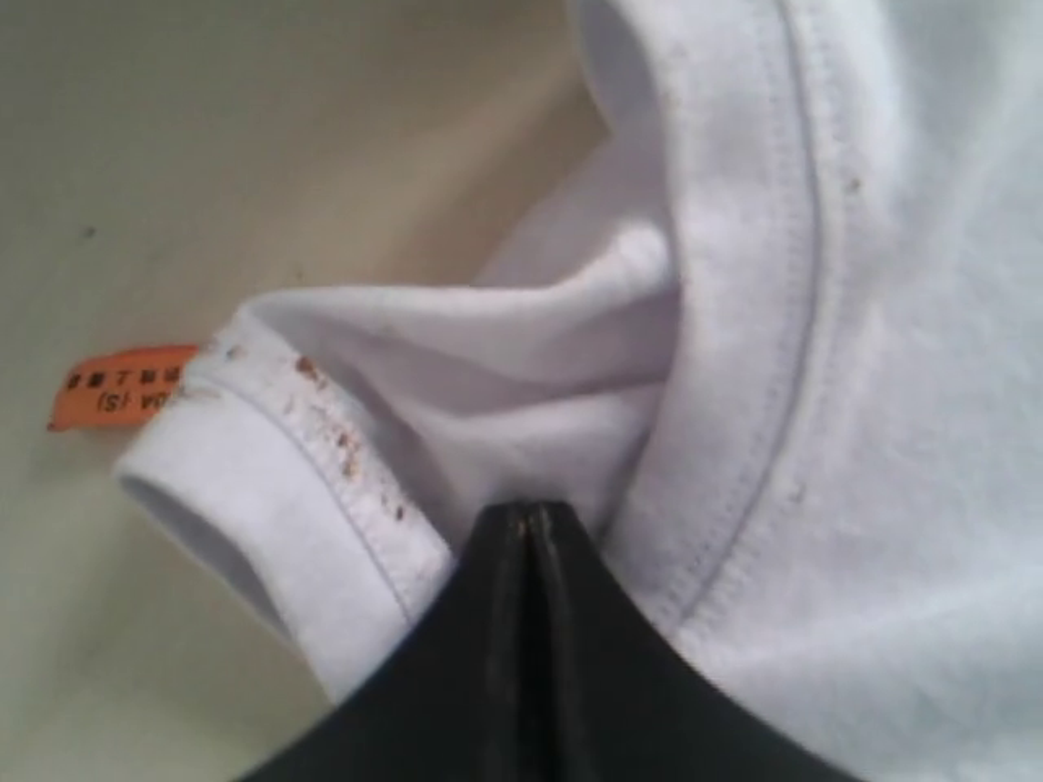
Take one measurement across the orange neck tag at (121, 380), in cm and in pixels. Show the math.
Real span: about 1.4 cm
Endpoints: (120, 351), (125, 427)
Span in pixels = sqrt((125 - 120)^2 + (427 - 351)^2) = 76 px
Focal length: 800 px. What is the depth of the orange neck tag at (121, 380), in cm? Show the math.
Distance = focal length * real span / span in pixels = 800 * 1.4 / 76 = 14.7 cm
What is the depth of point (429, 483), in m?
0.13
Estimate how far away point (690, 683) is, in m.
0.07
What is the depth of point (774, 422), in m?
0.12
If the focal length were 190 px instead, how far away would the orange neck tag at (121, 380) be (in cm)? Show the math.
Distance = focal length * real span / span in pixels = 190 * 1.4 / 76 = 3.5 cm
